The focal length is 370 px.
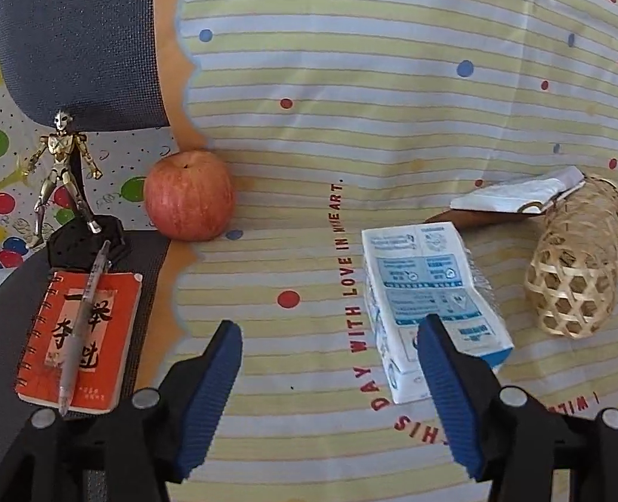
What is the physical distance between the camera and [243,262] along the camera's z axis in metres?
0.275

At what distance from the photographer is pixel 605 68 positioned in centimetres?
25.8

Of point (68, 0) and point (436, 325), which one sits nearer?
point (436, 325)

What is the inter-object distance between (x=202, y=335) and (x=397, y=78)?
227 millimetres

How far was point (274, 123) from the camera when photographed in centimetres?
27.7

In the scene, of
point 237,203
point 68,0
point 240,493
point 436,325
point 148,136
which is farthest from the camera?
point 148,136

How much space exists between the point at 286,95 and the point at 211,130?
0.068 metres

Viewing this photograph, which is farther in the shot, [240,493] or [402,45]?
[402,45]

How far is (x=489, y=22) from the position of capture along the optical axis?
0.716 feet

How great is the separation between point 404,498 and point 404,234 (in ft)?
0.526

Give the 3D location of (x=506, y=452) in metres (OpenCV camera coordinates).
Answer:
(0.038, 0.040, 0.057)

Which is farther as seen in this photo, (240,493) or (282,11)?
(282,11)

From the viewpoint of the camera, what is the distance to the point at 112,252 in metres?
0.263

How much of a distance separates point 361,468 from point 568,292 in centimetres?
15.9

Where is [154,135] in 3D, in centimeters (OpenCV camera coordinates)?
(-19.5, -14.2, 41.7)

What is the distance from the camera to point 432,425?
17.9 cm

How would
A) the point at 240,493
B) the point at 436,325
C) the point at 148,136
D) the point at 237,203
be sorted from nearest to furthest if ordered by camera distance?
the point at 436,325, the point at 240,493, the point at 237,203, the point at 148,136

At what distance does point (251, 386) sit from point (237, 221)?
0.511ft

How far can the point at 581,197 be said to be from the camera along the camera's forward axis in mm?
219

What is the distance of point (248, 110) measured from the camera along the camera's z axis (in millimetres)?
267

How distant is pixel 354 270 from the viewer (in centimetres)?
26.6

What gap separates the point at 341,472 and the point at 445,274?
0.429 ft

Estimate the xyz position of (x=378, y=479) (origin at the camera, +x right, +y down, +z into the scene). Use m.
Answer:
(0.034, 0.119, 0.161)
